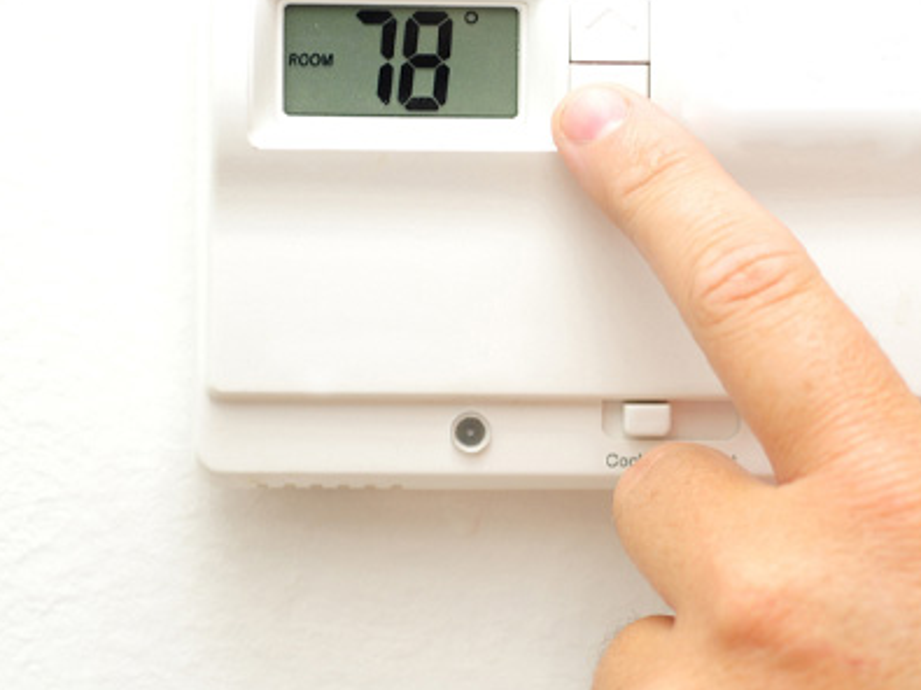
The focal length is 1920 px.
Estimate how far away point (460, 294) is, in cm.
29.1
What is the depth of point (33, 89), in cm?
30.1
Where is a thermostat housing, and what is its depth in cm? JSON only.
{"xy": [528, 285], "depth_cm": 29.1}
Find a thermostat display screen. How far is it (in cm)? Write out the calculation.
Position in the image: (399, 61)
Endpoints: (283, 59), (518, 61)
Size in the image = √((518 − 283)² + (61 − 59)²) = 235 px
Actual size ≈ 3.6 cm
Depth = focal length × actual size / size in the image = 1920 × 3.6 / 235 = 29.4 cm
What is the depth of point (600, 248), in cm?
29.1
